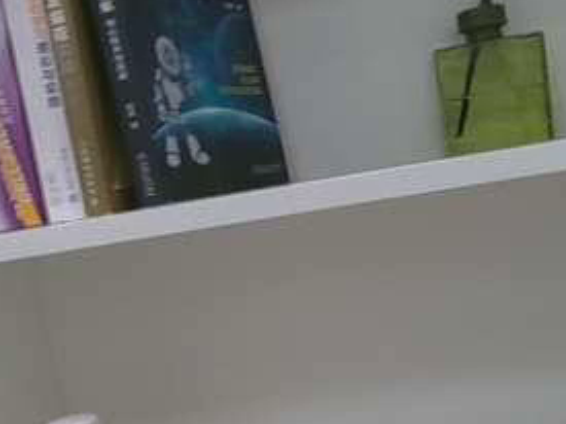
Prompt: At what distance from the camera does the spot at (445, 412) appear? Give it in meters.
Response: Depth: 0.743 m.

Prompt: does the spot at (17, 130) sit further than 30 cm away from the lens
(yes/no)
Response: Yes.

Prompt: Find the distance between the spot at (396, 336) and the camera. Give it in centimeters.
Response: It's about 74.6 cm away.

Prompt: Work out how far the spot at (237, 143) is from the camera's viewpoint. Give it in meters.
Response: Approximately 0.663 m.

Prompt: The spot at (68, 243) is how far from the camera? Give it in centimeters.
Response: It's about 51.8 cm away.

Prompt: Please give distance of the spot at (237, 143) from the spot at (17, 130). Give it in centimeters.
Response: About 17.0 cm, straight-line.

